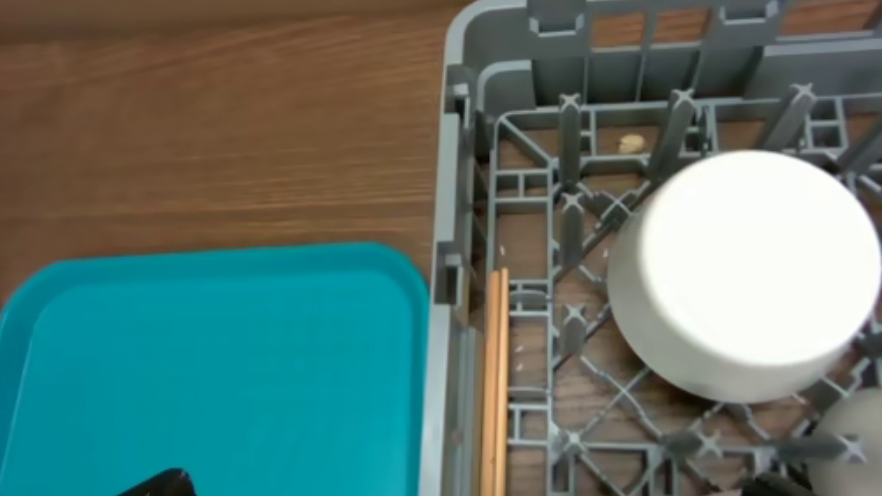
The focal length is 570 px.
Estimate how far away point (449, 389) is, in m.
0.239
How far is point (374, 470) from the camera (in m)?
0.327
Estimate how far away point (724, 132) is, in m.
0.344
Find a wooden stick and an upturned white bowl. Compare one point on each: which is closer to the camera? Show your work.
Wooden stick: pixel (492, 438), depth ≈ 29.2 cm
Upturned white bowl: pixel (747, 269), depth ≈ 23.5 cm
Depths: 23.5 < 29.2
Answer: upturned white bowl
